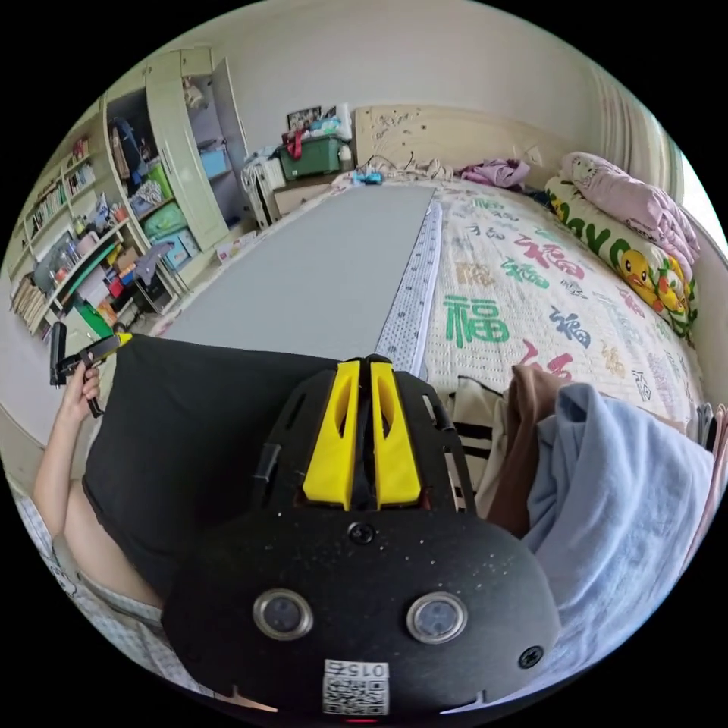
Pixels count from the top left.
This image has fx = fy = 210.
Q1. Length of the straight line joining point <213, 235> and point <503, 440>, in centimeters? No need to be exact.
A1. It's about 384 centimeters.

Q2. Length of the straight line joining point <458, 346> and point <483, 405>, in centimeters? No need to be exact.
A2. It's about 13 centimeters.

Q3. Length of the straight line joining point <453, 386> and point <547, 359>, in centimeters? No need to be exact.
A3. It's about 22 centimeters.

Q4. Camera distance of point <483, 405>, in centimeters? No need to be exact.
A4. It's roughly 29 centimeters from the lens.

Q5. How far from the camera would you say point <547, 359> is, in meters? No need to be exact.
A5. That's 0.32 meters.

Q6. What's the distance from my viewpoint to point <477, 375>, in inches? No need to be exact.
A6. I'd say 13 inches.

